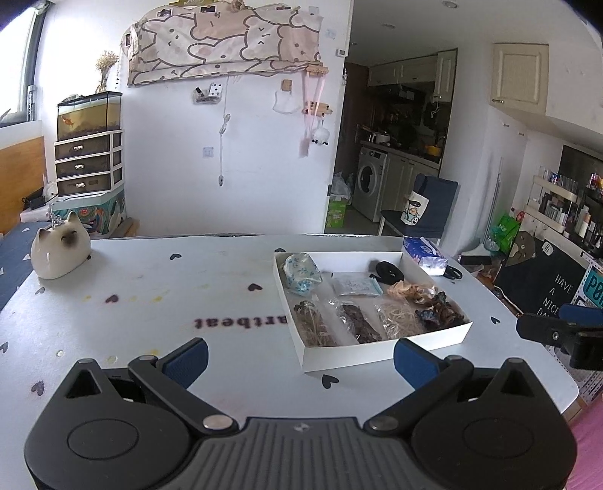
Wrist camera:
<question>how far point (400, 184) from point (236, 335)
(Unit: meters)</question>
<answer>2.64 m</answer>
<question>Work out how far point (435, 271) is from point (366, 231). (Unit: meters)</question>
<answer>2.33 m</answer>
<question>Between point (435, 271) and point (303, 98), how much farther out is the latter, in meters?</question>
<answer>0.58 m</answer>
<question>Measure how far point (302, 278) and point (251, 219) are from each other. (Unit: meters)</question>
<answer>1.12 m</answer>
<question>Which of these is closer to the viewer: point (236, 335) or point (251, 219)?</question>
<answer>point (236, 335)</answer>
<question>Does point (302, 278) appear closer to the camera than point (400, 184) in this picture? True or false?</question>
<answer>true</answer>
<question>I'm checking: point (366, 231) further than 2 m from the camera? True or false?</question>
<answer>true</answer>
